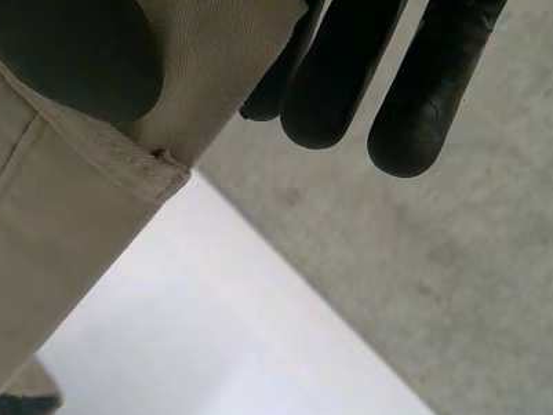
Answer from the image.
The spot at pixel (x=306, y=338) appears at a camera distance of 646mm.
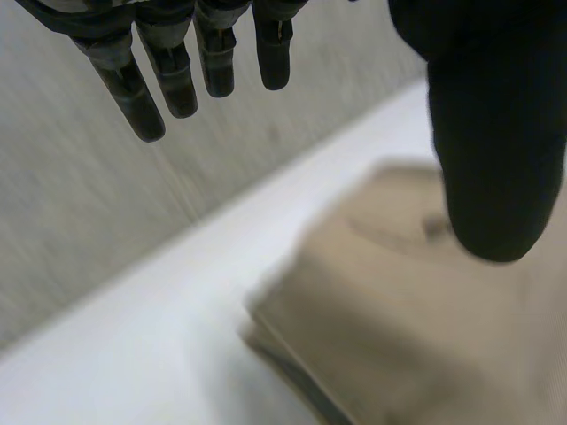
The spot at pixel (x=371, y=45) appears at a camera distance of 771mm.
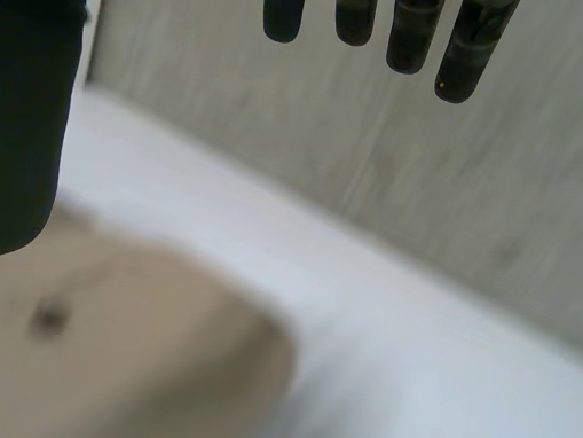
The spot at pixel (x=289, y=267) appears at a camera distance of 490mm.
